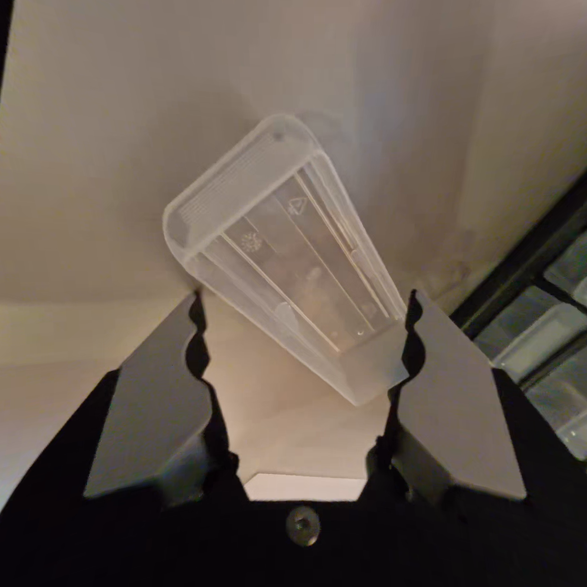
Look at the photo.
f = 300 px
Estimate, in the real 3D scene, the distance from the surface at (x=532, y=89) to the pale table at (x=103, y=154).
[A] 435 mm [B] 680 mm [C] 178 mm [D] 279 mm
C
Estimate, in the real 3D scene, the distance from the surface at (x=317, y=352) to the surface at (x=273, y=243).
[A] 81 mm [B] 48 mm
A
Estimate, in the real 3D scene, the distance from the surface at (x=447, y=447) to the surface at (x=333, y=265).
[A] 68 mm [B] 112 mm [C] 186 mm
B
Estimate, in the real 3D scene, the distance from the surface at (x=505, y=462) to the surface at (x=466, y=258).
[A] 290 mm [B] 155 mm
B
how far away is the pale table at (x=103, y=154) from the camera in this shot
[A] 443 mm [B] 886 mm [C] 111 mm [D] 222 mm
C
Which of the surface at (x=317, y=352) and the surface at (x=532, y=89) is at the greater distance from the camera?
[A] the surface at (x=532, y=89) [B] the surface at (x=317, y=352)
B
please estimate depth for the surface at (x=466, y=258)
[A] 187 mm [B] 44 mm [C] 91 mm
A
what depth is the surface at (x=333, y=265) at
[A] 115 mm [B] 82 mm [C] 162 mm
C
